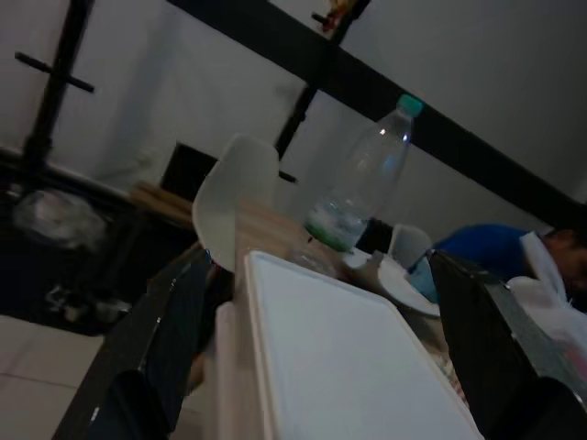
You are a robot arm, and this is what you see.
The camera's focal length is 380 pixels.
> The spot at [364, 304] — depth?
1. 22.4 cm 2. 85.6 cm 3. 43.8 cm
3
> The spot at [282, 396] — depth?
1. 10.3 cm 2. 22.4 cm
2
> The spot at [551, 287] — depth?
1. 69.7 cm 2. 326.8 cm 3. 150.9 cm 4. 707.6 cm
1
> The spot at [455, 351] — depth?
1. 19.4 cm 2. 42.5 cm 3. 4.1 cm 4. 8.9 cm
4
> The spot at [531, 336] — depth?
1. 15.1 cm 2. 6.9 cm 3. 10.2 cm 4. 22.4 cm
2
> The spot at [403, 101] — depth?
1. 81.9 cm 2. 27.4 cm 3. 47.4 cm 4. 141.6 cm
3
